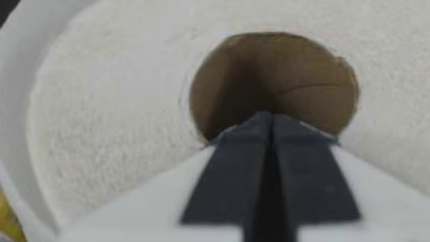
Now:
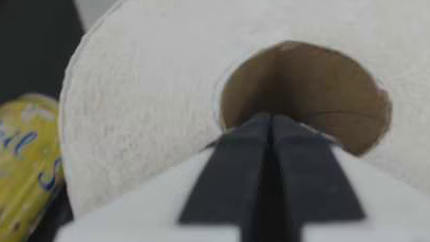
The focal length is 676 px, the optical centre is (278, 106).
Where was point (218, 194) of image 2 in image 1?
on the gripper
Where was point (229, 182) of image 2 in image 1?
on the gripper
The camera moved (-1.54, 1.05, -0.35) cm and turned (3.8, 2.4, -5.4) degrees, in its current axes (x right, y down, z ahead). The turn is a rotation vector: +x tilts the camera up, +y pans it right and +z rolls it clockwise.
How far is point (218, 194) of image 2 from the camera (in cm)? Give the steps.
In image 1: it moves with the camera, so can't triangulate
Estimated depth ≈ 8.0 cm
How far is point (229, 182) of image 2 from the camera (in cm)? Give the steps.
In image 1: it moves with the camera, so can't triangulate
Estimated depth ≈ 8.3 cm
